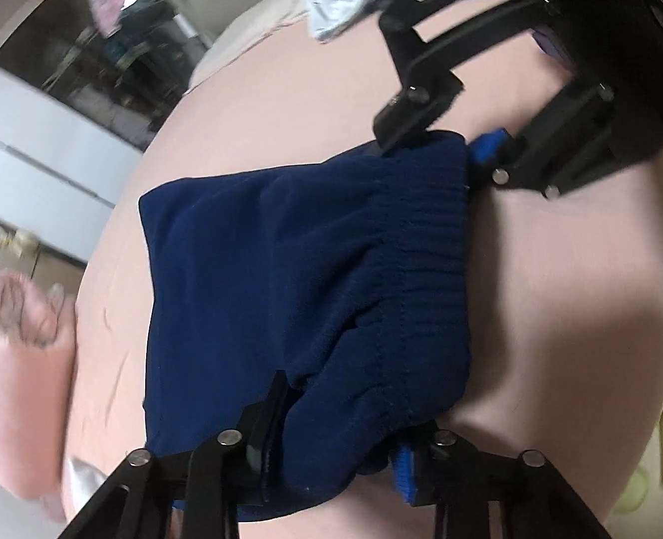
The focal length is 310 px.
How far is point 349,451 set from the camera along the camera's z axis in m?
0.078

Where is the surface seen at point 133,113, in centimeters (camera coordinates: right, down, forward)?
(-126.4, -105.0, 153.2)

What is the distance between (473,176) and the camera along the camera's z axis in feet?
0.398

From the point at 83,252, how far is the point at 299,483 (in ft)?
6.867

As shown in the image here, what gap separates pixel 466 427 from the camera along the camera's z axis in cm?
9.9

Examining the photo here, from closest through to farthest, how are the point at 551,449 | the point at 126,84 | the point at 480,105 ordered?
the point at 551,449, the point at 480,105, the point at 126,84

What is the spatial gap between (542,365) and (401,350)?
60 mm

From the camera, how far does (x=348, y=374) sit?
0.083m

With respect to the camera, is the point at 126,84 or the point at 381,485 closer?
the point at 381,485

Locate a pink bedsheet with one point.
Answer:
(564, 282)

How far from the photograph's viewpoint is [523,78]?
0.143 meters

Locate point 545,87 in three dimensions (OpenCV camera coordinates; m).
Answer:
(0.127, -0.115, 0.131)

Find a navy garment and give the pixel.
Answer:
[300,277]

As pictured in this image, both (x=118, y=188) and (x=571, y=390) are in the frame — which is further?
(x=118, y=188)

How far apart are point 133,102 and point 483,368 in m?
2.252

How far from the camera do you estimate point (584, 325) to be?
8.7cm

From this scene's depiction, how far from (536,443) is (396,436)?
0.056 m

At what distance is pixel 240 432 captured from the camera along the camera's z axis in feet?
0.252

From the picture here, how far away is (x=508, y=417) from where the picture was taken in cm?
9.2
